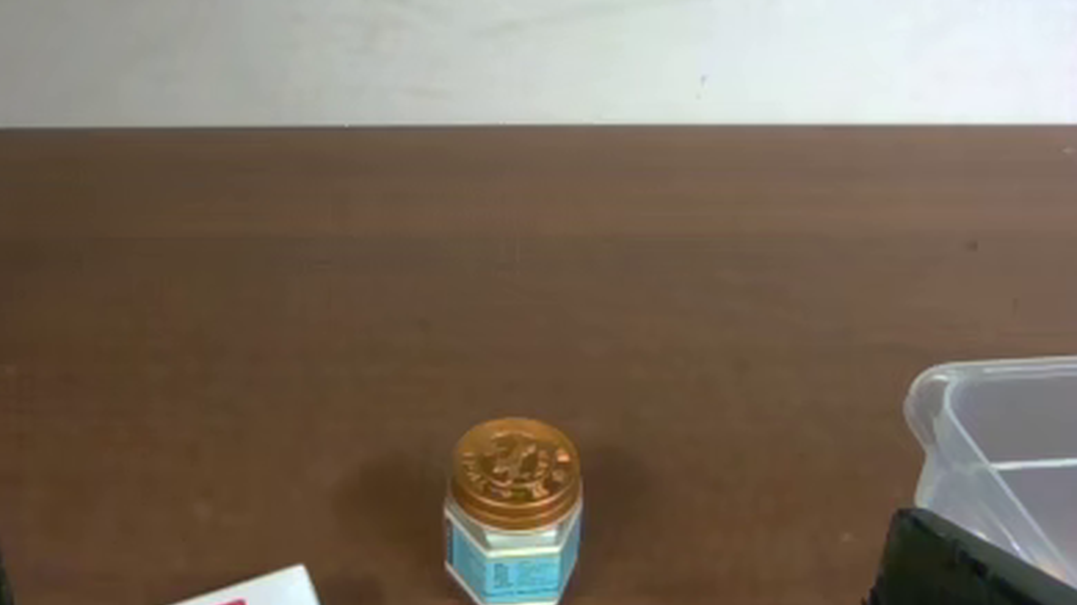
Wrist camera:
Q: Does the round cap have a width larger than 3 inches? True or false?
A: false
